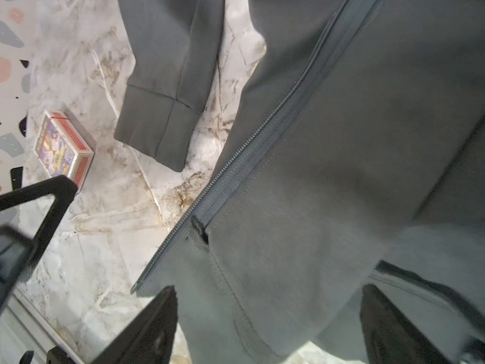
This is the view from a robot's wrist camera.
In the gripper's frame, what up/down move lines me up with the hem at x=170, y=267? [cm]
4.7 cm down

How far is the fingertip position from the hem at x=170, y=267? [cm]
~9.8 cm

